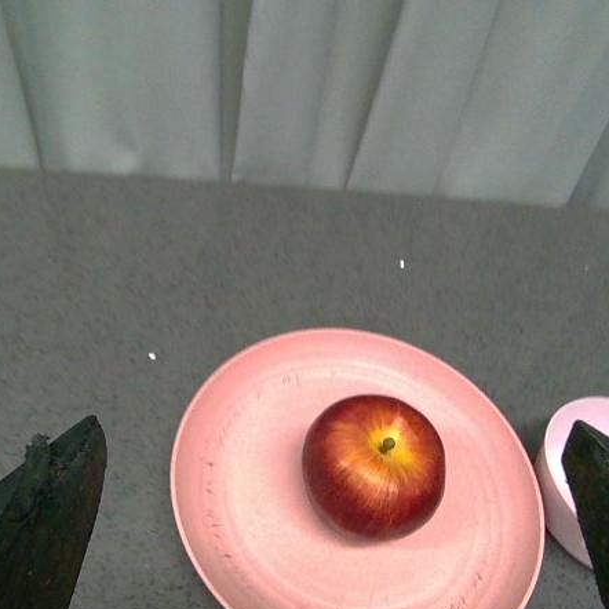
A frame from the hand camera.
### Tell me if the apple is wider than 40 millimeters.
yes

